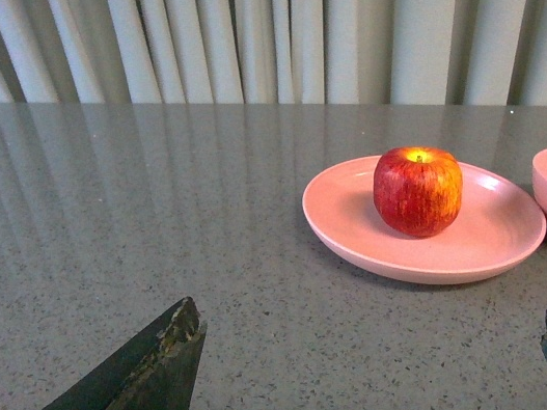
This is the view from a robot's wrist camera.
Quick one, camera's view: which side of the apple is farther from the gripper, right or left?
right
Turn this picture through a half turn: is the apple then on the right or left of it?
left
